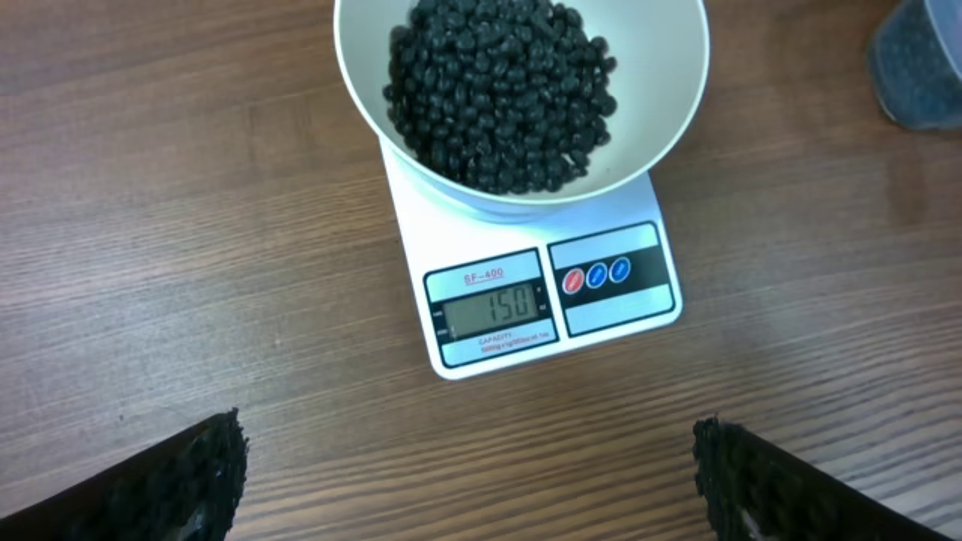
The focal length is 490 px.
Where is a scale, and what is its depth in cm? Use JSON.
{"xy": [552, 284], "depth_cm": 28.0}
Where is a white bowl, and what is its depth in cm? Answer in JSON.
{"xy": [653, 29], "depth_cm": 25.3}
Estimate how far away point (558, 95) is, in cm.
26.3
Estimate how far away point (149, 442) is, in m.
0.268
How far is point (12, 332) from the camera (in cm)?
27.3
